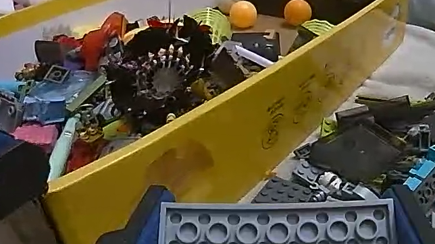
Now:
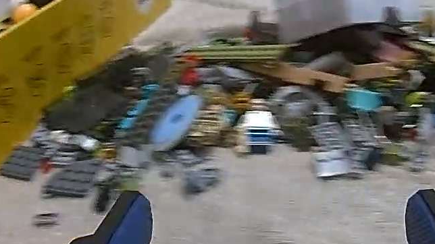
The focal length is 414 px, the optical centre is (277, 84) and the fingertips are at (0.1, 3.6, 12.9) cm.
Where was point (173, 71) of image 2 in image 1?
out of view
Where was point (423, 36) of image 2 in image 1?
out of view
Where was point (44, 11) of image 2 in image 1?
[328, 38]
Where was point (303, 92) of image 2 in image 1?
out of view
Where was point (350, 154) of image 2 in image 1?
out of view
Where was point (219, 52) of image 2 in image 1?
out of view
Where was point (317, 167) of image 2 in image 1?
out of view
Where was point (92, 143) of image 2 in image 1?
[368, 196]
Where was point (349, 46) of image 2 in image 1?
out of view
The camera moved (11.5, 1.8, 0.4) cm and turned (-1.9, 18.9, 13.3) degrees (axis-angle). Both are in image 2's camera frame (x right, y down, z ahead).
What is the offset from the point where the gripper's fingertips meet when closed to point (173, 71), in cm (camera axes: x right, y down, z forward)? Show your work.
Same point in image 1: out of view, so can't triangulate
Depth ≈ 30.7 cm
Right of the camera ≈ -7.9 cm
Down from the camera ≈ -0.9 cm
From the fingertips = (right, down, depth) - fingertips = (-7.9, -0.9, 30.7) - (0.1, 3.6, 12.9) = (-8.0, -4.5, 17.8) cm
Between the fingers? no
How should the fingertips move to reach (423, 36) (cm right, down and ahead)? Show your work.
Same point in image 1: out of view, so can't triangulate
Depth ≈ 33.5 cm
Right of the camera ≈ 12.4 cm
Down from the camera ≈ -4.0 cm
From the fingertips = (right, down, depth) - fingertips = (12.4, -4.0, 33.5) - (0.1, 3.6, 12.9) = (12.3, -7.6, 20.6) cm
Between the fingers? no
